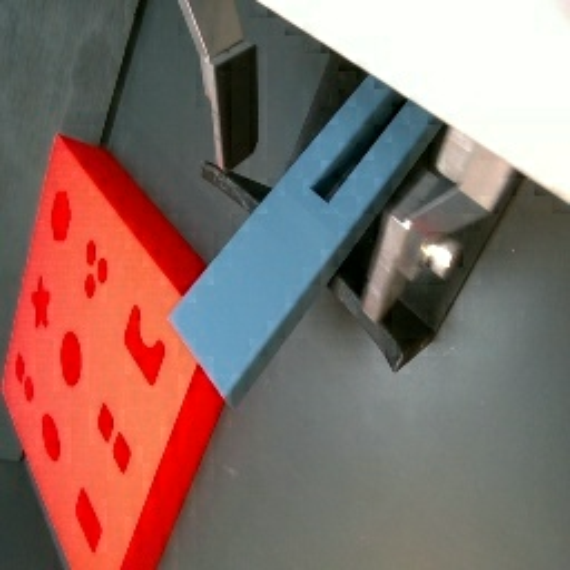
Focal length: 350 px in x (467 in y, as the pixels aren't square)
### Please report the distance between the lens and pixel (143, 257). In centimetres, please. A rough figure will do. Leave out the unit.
25

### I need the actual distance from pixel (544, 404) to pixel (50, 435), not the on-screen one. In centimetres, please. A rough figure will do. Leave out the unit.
39

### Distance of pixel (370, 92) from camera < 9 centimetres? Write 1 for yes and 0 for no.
0

